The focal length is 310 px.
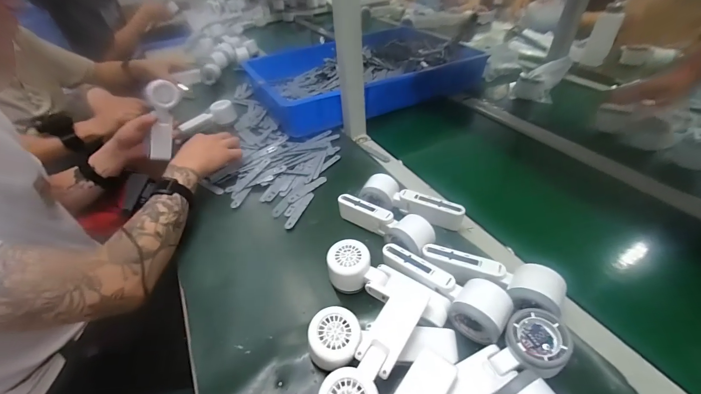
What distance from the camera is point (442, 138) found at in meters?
0.775

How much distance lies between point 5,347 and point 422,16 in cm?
166.4

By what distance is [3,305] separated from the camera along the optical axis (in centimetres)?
33.2

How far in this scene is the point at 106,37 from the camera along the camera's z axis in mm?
1432

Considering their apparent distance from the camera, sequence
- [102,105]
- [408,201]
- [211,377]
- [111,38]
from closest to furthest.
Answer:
[211,377], [408,201], [102,105], [111,38]

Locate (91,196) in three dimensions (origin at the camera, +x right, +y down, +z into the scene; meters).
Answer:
(-0.544, -0.001, 0.658)

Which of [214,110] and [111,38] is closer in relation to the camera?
[214,110]

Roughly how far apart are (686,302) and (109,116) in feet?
4.675

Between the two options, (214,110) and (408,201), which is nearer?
(408,201)

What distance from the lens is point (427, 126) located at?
80.8cm

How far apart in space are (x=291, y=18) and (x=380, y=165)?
4.643 ft

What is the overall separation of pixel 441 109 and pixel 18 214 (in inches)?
33.73

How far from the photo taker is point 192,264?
1.557 feet

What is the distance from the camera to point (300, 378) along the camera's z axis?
0.361 m

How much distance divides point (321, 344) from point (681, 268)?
2.592 feet

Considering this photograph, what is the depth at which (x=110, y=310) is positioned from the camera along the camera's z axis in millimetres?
402

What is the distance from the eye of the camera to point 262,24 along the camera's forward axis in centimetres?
164.4

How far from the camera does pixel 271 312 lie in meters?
0.428

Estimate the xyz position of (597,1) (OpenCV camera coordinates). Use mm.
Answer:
(1005, -797, 1274)

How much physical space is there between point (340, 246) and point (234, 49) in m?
1.069

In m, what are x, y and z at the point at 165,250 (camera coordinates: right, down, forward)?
(-0.272, 0.079, 0.460)

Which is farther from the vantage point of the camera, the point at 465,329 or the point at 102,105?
the point at 102,105

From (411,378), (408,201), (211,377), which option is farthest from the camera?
(408,201)
